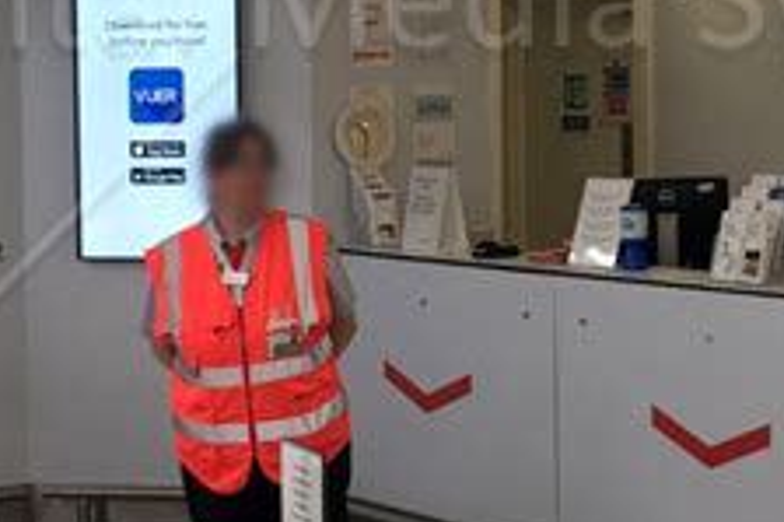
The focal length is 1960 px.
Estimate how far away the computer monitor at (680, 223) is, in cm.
600.0
